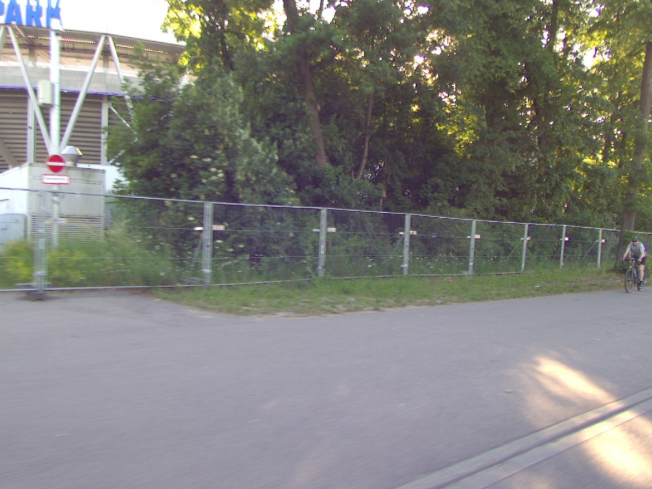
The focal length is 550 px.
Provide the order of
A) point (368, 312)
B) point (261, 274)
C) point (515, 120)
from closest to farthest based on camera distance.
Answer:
point (368, 312) → point (261, 274) → point (515, 120)

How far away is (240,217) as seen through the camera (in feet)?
45.3

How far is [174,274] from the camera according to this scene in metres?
11.7

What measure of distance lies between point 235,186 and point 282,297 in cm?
356

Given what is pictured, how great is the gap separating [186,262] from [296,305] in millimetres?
3561

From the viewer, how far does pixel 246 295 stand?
10958 mm

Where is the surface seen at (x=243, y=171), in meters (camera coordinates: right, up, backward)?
(-1.98, 1.68, -13.08)

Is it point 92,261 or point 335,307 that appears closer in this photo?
point 335,307

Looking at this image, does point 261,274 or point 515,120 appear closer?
point 261,274

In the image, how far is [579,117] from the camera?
28.6m

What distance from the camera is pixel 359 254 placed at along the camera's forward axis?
1823 cm

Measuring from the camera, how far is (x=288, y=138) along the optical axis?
1801 centimetres

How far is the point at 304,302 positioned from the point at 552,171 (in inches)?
761

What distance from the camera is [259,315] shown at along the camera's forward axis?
9.23 meters

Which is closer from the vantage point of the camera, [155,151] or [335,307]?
[335,307]

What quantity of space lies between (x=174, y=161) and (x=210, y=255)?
325cm

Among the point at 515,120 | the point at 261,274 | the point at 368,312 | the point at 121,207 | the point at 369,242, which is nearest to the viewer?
the point at 368,312

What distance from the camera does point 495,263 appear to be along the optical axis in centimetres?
2094

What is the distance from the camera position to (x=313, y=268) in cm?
1474

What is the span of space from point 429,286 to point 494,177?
10.7 meters

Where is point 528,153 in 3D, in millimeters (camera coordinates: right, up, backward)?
(9137, 3968, -26641)

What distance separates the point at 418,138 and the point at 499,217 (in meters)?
6.31

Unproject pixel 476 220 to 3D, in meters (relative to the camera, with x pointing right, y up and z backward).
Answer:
(5.63, 0.85, -21.85)
